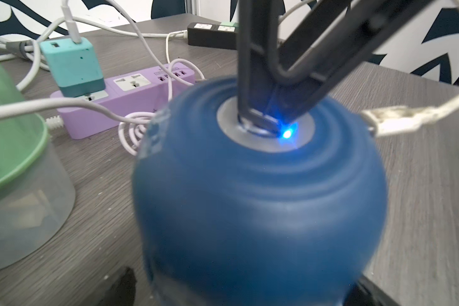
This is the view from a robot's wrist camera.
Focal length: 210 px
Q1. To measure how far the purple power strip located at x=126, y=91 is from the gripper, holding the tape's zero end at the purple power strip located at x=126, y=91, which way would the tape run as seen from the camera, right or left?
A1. right

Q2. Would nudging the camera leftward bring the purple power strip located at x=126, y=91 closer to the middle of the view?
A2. yes

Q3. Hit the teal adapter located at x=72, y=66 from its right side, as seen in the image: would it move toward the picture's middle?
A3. no

